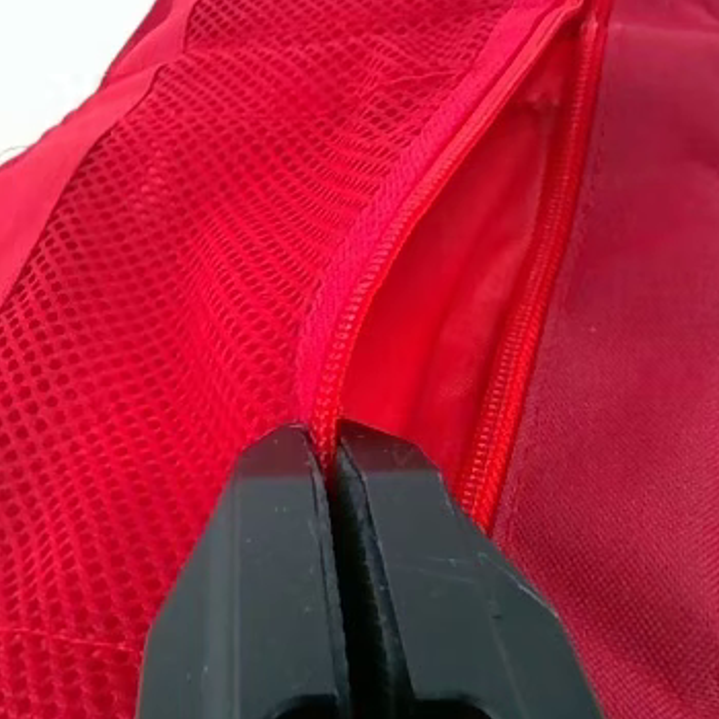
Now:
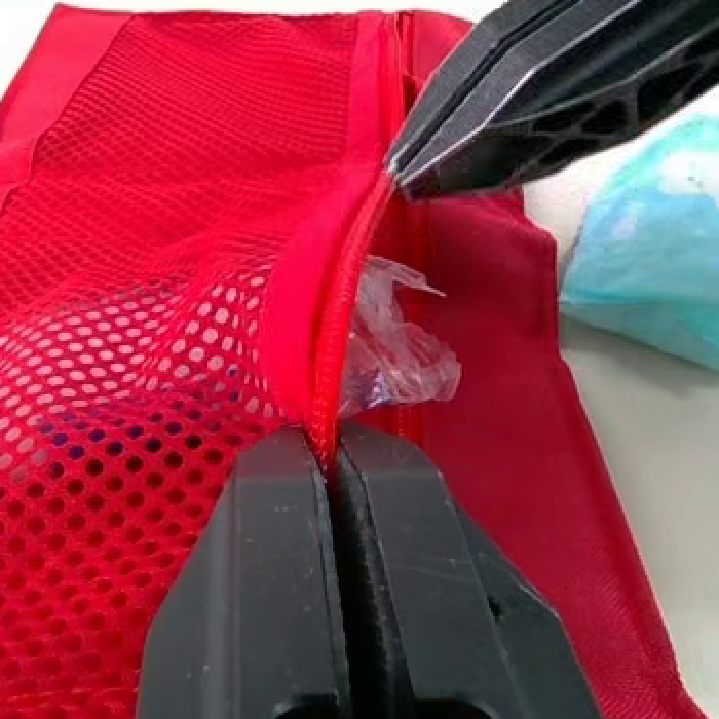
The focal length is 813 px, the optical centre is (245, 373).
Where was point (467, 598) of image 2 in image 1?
on the gripper
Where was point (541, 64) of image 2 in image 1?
out of view
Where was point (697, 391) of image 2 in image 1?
out of view
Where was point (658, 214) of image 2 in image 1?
out of view
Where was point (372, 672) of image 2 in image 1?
on the gripper
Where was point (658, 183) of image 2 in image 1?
out of view
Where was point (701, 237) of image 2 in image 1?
out of view
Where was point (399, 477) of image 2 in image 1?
on the gripper
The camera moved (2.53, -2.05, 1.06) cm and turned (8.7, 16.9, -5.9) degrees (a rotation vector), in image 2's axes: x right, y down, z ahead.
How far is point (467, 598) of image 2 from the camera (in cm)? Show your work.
Match in image 1: it moves with the camera, so can't triangulate
Depth by eye ≈ 6.3 cm
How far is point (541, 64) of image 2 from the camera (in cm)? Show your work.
Match in image 1: out of view, so can't triangulate
Depth by eye ≈ 12.8 cm
